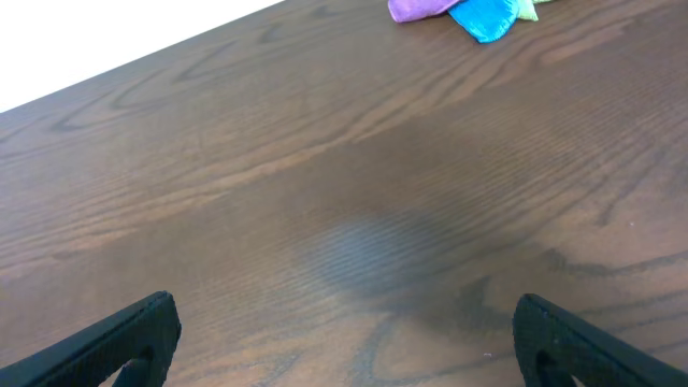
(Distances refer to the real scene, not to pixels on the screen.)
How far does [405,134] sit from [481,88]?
103 mm

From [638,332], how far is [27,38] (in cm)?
80.3

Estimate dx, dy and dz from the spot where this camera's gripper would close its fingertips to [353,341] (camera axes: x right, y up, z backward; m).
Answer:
(0.010, -0.080, -0.172)

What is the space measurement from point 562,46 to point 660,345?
31.8 centimetres

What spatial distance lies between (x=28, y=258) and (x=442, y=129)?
0.469 metres

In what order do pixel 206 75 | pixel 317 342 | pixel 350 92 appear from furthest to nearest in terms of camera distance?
pixel 206 75 > pixel 350 92 > pixel 317 342

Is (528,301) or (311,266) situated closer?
(528,301)

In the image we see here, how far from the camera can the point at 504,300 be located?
10.26 inches

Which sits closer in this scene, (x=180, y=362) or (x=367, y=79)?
(x=180, y=362)

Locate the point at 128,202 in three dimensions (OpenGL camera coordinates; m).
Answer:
(-0.243, -0.012, -0.396)

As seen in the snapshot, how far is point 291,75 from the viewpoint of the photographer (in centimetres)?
46.5

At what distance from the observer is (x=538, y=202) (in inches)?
11.74

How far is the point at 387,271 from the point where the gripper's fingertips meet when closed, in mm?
203

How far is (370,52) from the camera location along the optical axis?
0.459 metres

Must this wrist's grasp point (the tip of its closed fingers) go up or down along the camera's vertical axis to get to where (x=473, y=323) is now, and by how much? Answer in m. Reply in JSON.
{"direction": "down", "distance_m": 0.062}

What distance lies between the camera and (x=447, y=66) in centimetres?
41.5

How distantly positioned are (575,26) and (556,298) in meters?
0.337

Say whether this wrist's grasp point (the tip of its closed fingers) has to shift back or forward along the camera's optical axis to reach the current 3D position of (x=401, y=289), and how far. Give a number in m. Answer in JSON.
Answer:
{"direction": "forward", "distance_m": 0.186}

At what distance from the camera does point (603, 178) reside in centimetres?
29.8

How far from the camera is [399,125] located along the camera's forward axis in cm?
37.9

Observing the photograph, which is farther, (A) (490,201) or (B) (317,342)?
(A) (490,201)

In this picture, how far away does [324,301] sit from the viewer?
28.8 centimetres

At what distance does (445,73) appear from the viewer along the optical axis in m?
0.409

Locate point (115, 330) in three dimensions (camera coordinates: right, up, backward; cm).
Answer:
(-4.6, -2.8, -7.1)

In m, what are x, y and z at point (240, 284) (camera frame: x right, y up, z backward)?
(-0.090, -0.083, -0.312)

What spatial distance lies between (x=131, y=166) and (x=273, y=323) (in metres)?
0.285

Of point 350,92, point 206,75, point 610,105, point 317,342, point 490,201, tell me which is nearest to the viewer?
point 317,342
